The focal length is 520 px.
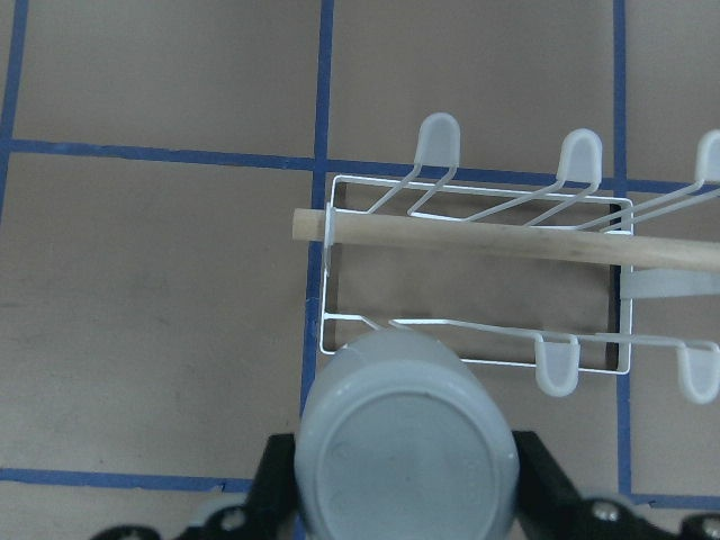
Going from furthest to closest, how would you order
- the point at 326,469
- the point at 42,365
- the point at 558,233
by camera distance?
the point at 42,365 → the point at 558,233 → the point at 326,469

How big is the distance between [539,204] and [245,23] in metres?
0.267

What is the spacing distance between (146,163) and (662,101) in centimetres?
40.5

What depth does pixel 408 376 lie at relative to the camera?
0.135m

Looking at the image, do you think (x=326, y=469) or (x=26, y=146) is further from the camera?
(x=26, y=146)

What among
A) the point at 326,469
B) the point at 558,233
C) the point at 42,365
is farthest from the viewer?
the point at 42,365

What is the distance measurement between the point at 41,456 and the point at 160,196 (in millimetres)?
204

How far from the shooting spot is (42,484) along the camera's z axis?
1.207ft

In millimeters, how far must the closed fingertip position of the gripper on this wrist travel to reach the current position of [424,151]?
140

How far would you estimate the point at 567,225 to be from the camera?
0.403 m

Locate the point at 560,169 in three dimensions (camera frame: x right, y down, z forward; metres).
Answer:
(0.093, -0.047, 0.245)

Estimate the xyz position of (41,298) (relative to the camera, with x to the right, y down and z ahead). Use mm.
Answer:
(-234, 21, 380)

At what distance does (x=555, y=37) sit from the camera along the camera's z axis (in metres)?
0.417

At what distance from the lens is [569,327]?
15.55 inches

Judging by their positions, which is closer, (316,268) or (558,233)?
(558,233)

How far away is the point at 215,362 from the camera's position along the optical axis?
0.381m

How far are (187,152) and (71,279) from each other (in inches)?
4.95

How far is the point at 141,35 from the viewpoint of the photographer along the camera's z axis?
40.2 cm

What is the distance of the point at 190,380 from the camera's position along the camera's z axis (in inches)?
14.93

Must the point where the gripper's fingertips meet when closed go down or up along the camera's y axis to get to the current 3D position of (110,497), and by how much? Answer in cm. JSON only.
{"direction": "down", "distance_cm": 10.4}

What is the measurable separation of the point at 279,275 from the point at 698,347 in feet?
0.867

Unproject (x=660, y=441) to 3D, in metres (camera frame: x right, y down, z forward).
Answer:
(0.224, 0.129, 0.391)

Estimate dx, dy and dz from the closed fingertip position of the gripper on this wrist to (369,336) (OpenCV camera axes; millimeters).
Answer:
(-9, -36, 11)

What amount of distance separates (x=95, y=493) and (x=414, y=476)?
0.327 meters

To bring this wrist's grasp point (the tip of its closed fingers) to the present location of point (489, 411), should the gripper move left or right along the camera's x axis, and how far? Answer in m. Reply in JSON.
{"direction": "right", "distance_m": 0.022}

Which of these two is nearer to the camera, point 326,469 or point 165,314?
point 326,469

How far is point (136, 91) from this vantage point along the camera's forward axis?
397 millimetres
